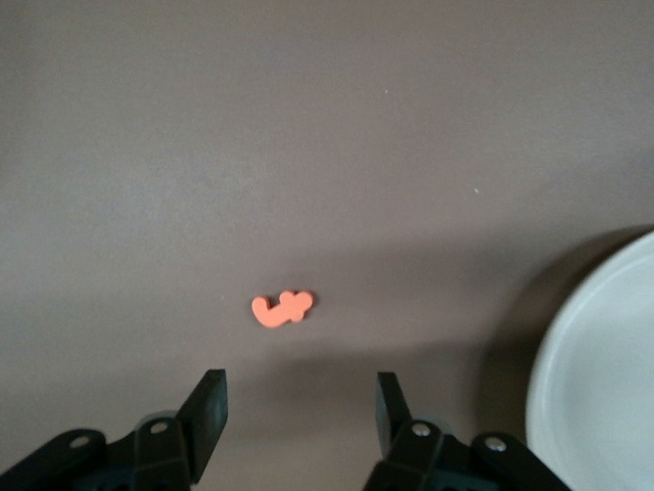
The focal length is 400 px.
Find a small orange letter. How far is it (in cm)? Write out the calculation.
Pixel: (283, 308)
Opposite edges: (255, 314), (312, 302)
Size in pixels = √((312 − 255)² + (314 − 302)²) = 58 px
Real size ≈ 3.1 cm
Distance = focal length × real size / size in pixels = 400 × 3.1 / 58 = 21.4 cm
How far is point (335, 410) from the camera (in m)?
0.21
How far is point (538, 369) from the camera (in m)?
0.18
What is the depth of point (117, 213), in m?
0.21
